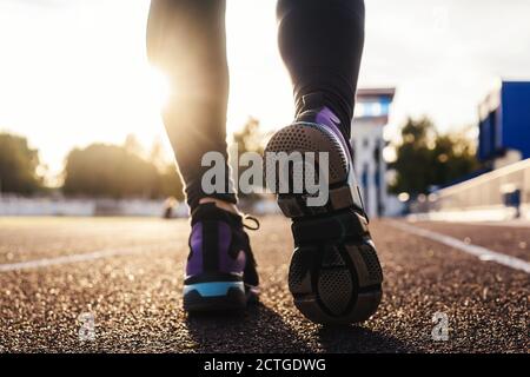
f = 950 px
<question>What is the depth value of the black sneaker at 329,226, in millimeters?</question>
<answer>The black sneaker at 329,226 is at a depth of 1074 mm.</answer>
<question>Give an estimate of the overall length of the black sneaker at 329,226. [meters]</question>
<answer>Physically, the black sneaker at 329,226 is about 0.260 m in length.</answer>
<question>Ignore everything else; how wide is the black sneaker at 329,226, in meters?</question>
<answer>The width of the black sneaker at 329,226 is 0.084 m.</answer>
